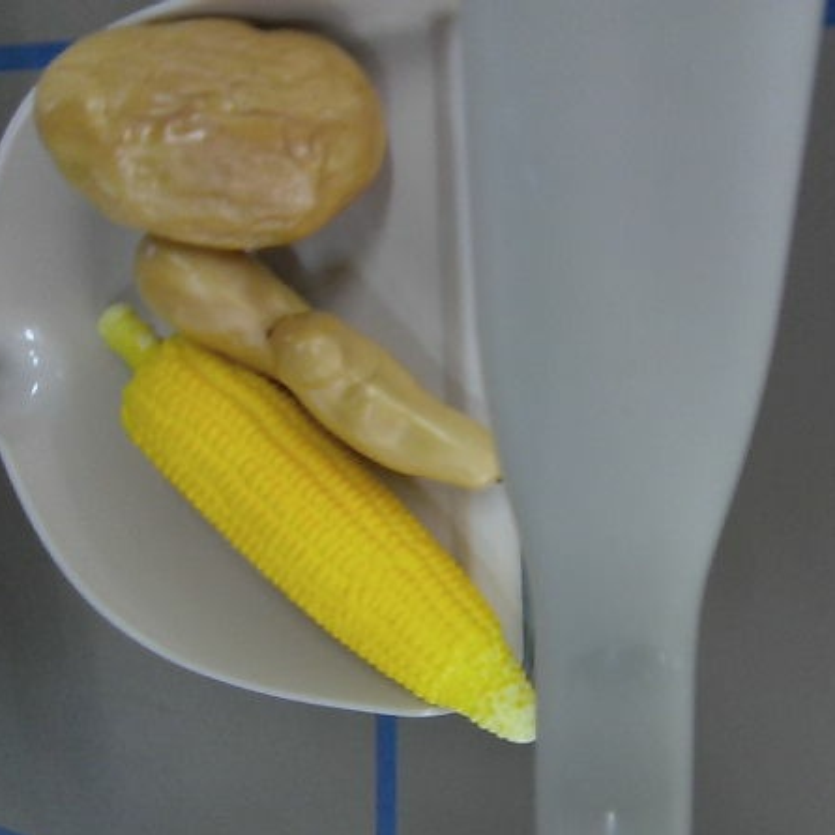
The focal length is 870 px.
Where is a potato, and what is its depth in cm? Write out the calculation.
Pixel: (212, 131)
Opposite edges: (40, 133), (384, 133)
Size in the image = 384 - 40 = 344 px
True size ≈ 10.0 cm
Depth = focal length * true size / size in the image = 870 * 10.0 / 344 = 25.3 cm
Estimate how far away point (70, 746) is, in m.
0.447
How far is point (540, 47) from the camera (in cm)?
13.9
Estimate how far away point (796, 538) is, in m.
0.289
